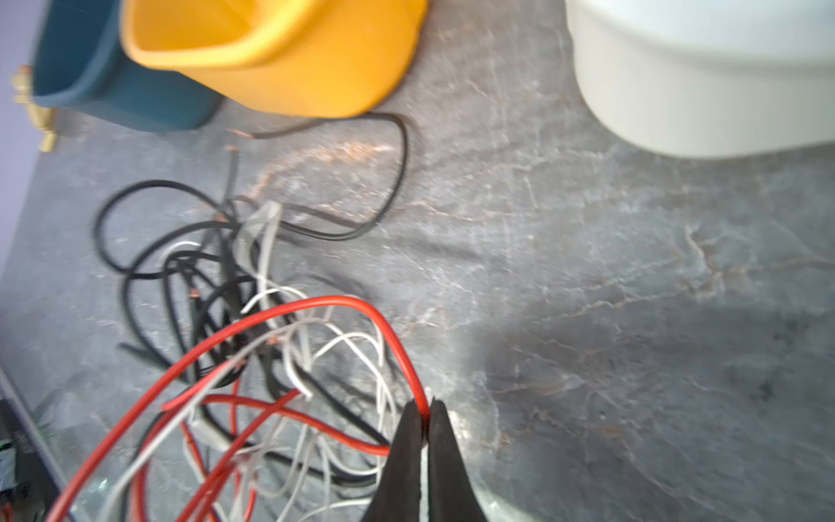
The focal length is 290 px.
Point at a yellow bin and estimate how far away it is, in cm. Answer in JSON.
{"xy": [294, 57], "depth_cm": 11.0}
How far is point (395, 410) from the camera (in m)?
0.13
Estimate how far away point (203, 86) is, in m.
0.21
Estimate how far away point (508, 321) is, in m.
0.12
